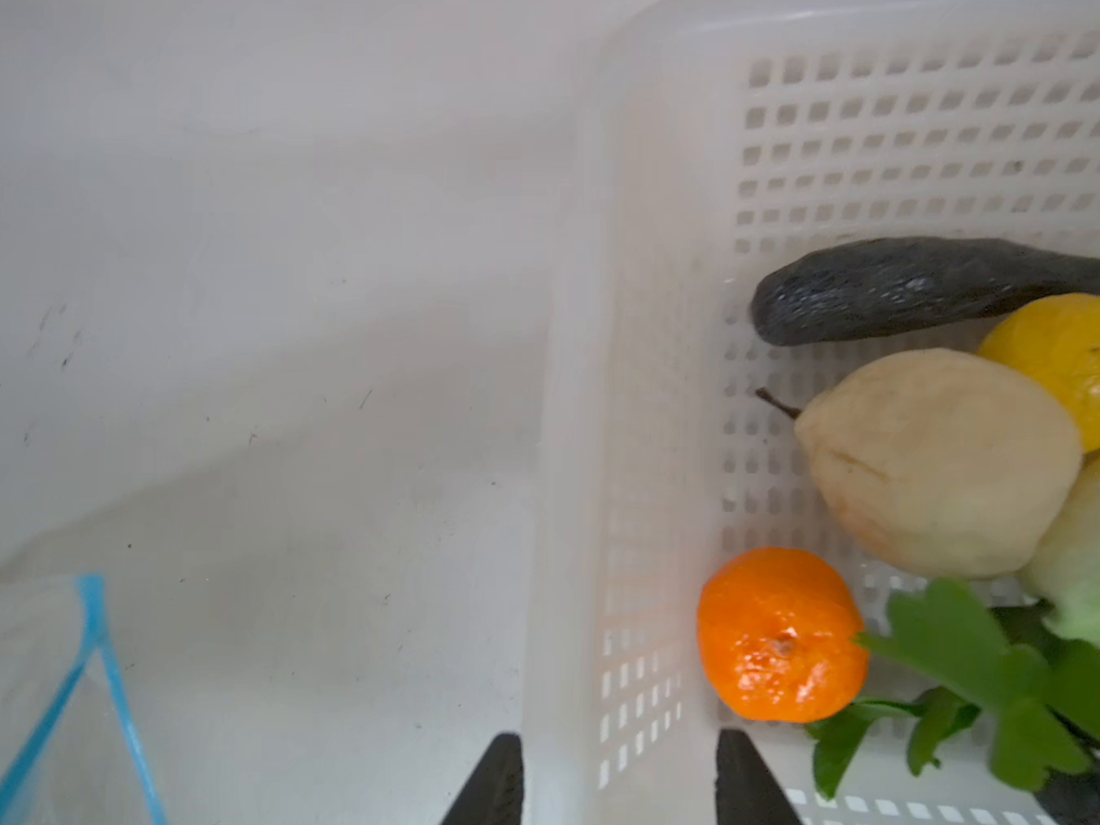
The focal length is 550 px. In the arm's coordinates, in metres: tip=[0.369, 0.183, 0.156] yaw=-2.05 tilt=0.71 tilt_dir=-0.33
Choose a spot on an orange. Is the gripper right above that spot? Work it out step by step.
Orange: at (777, 634)
Going straight down, the gripper lands at: (647, 686)
Offset right in the picture ≈ 0.042 m
Offset up in the picture ≈ 0.014 m
Picture right, in the arm's axes = (cos(yaw), sin(yaw)) = (cos(-2.05), sin(-2.05)) = (-0.461, -0.887)
Picture up, in the arm's axes = (-sin(yaw), cos(yaw)) = (0.887, -0.461)
Move = offset right × picture right + offset up × picture up = 0.042 × (-0.461, -0.887) + 0.014 × (0.887, -0.461) = (-0.007, -0.044) m
New position = tip + move = (0.369, 0.183) + (-0.007, -0.044) = (0.362, 0.139) m
Distance to move = √((-0.007)² + (-0.044)²) = 0.045 m
Lined up (within 0.02 m)? 0.045 ≥ 0.02, so no
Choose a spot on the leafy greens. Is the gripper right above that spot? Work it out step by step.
Leafy greens: at (984, 654)
Going straight down, the gripper lands at: (647, 686)
Offset right in the picture ≈ 0.086 m
Offset up in the picture ≈ 0.013 m
Picture right, in the arm's axes = (cos(yaw), sin(yaw)) = (cos(-2.05), sin(-2.05)) = (-0.461, -0.887)
Picture up, in the arm's axes = (-sin(yaw), cos(yaw)) = (0.887, -0.461)
Move = offset right × picture right + offset up × picture up = 0.086 × (-0.461, -0.887) + 0.013 × (0.887, -0.461) = (-0.028, -0.082) m
New position = tip + move = (0.369, 0.183) + (-0.028, -0.082) = (0.341, 0.101) m
Distance to move = √((-0.028)² + (-0.082)²) = 0.087 m
Lined up (within 0.02 m)? 0.087 ≥ 0.02, so no
